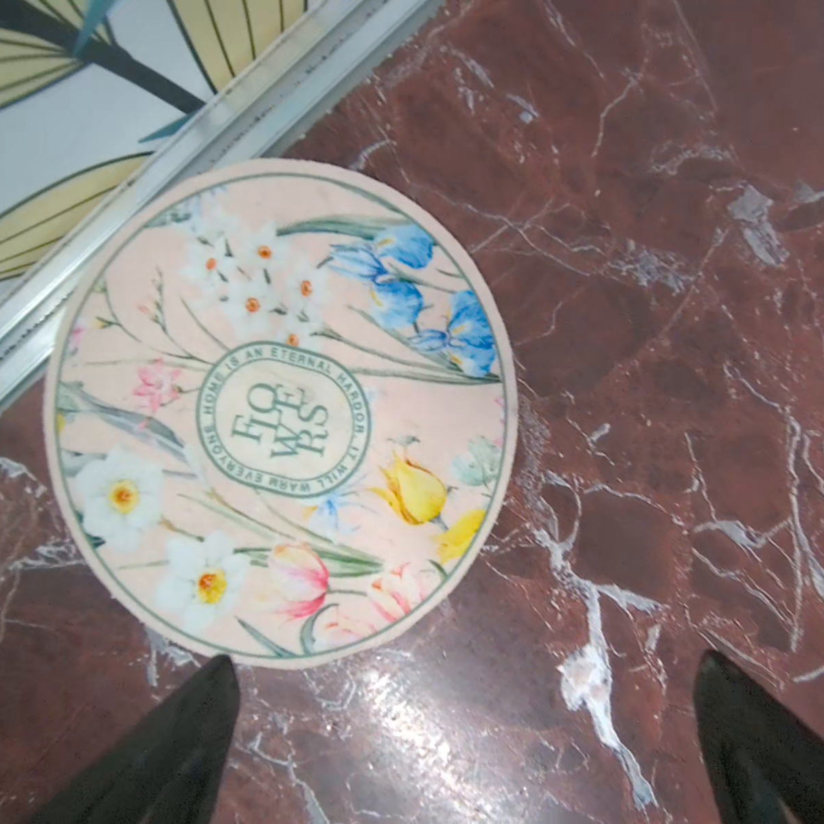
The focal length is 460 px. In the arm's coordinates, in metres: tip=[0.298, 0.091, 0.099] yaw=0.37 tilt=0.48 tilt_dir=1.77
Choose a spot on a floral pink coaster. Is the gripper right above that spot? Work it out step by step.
Floral pink coaster: pixel (279, 406)
Spot straight below the gripper: (446, 549)
Gap right in the image ≈ -0.064 m
Gap up in the image ≈ 0.052 m
Image right, in the arm's axes = (cos(yaw), sin(yaw)) = (cos(0.37), sin(0.37)) = (0.932, 0.362)
Image up, in the arm's axes = (-sin(yaw), cos(yaw)) = (-0.362, 0.932)
Move = gap right × image right + gap up × image up = -0.064 × (0.932, 0.362) + 0.052 × (-0.362, 0.932) = (-0.078, 0.025) m
Goal = tip + move = (0.298, 0.091) + (-0.078, 0.025) = (0.220, 0.116) m
Distance to move = √((-0.078)² + 0.025²) = 0.082 m
Lined up (within 0.02 m)? 0.082 ≥ 0.02, so no
